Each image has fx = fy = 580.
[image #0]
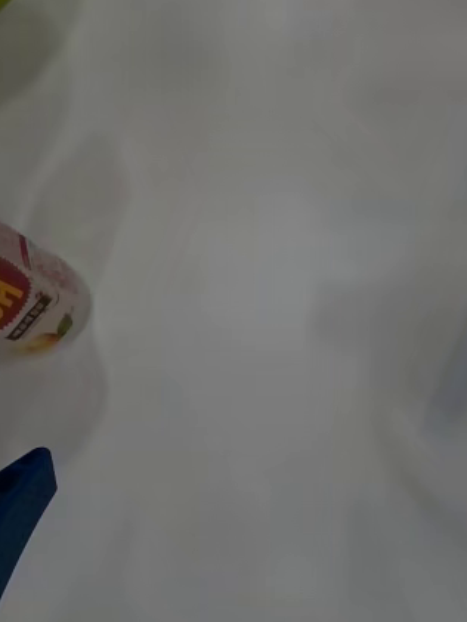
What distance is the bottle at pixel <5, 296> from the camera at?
About 12.7 inches
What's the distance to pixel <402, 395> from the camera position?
About 12.8 inches
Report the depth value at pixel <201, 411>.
About 14.0 inches
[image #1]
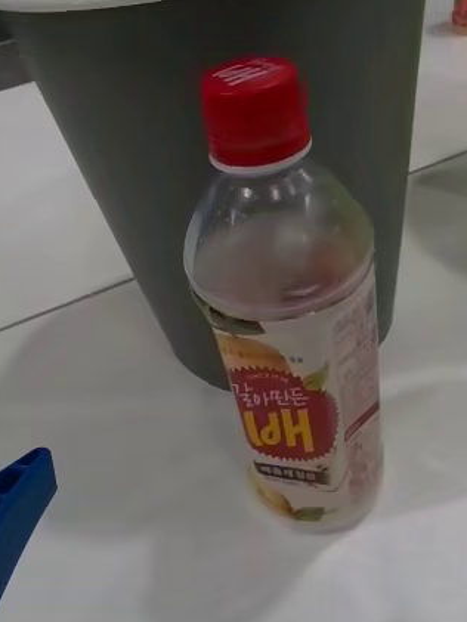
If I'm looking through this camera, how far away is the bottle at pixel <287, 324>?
About 7.4 inches
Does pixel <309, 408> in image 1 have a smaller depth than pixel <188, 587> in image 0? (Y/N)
Y
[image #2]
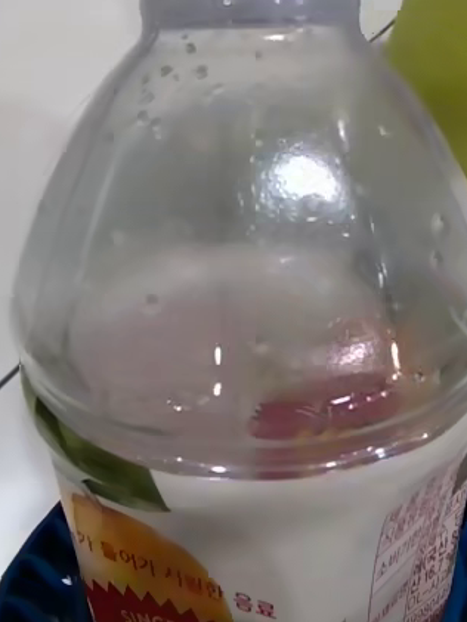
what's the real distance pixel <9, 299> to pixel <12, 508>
About 6.6 inches
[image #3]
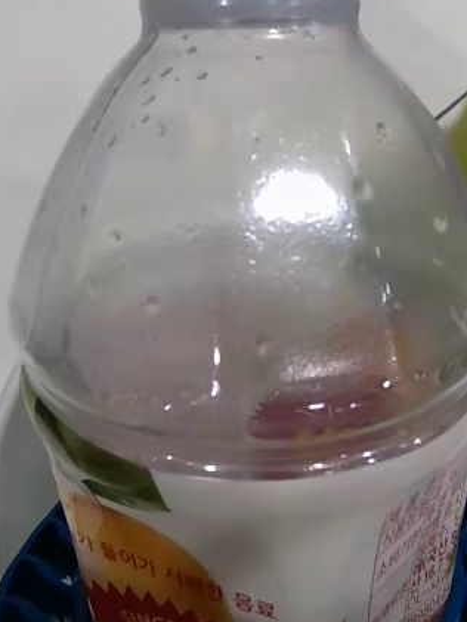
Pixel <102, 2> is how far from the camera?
About 19.1 inches
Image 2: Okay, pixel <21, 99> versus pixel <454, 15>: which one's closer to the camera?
Pixel <454, 15>
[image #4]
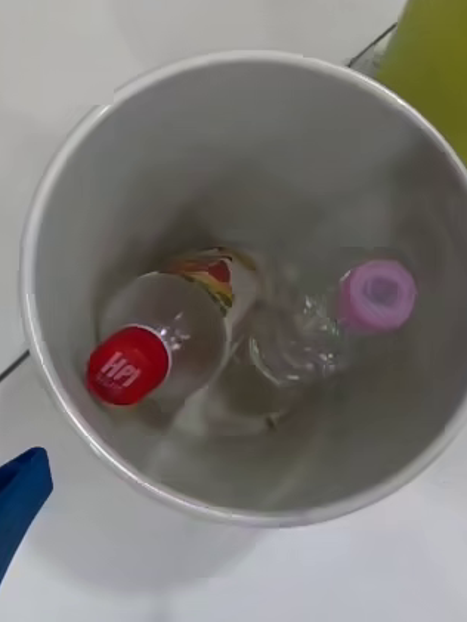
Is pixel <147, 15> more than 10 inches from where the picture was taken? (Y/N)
Y
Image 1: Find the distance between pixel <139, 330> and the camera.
About 16.4 inches
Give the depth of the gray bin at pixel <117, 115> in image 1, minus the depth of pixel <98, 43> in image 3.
-9.8 inches
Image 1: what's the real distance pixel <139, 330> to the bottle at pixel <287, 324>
About 9.6 inches
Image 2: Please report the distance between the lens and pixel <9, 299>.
About 19.5 inches
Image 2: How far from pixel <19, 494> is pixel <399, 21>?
About 18.4 inches
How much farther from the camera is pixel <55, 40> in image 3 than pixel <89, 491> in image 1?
6.1 inches
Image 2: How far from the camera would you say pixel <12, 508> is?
About 18.6 inches
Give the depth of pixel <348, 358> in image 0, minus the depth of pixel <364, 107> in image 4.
2.6 inches
